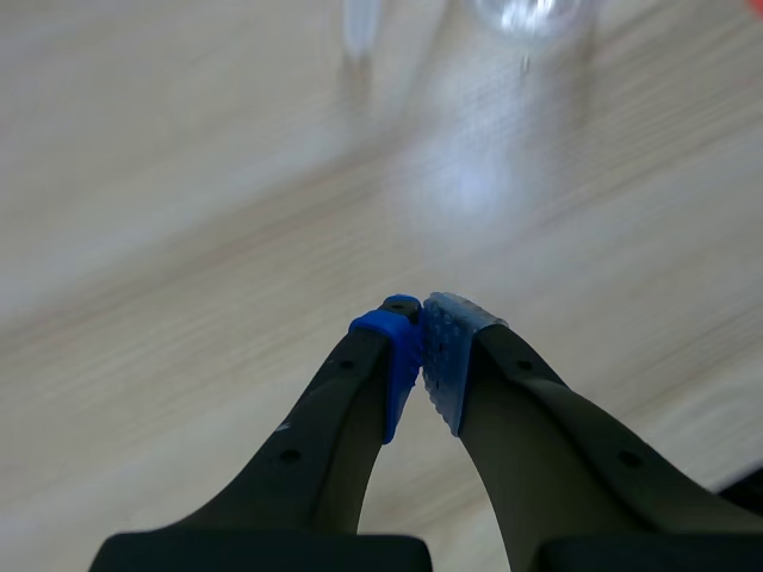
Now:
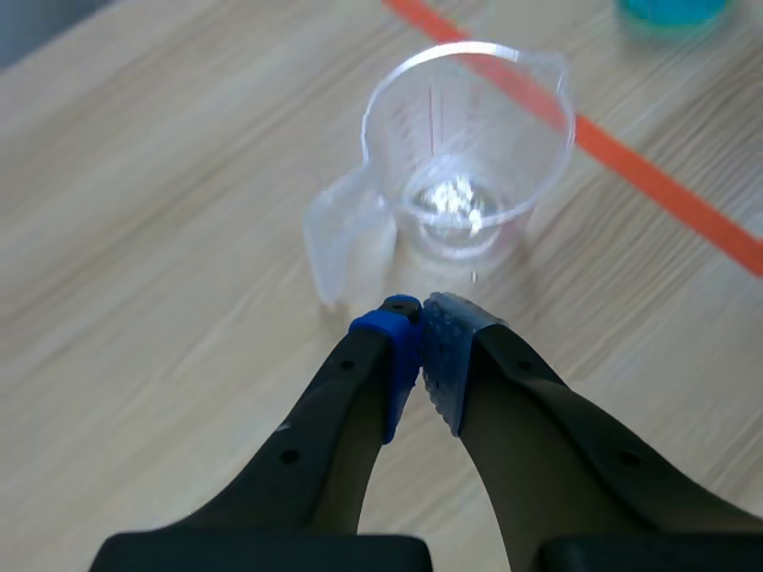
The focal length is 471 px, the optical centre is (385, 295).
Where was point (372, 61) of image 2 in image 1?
out of view
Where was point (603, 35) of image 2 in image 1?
out of view
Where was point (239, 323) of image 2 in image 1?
[247, 50]
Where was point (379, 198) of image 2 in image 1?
out of view
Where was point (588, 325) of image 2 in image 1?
[641, 140]
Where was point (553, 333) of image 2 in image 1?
[599, 138]
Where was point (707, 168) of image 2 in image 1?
out of view
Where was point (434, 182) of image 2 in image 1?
out of view
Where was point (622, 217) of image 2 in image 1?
[721, 33]
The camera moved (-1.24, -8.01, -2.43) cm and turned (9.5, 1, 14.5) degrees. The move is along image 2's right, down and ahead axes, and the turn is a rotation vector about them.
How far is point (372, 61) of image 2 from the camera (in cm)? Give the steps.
Match in image 1: out of view, so can't triangulate
Depth by eye ≈ 34.1 cm
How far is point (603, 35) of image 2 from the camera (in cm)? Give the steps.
Match in image 1: out of view, so can't triangulate
Depth by eye ≈ 32.9 cm
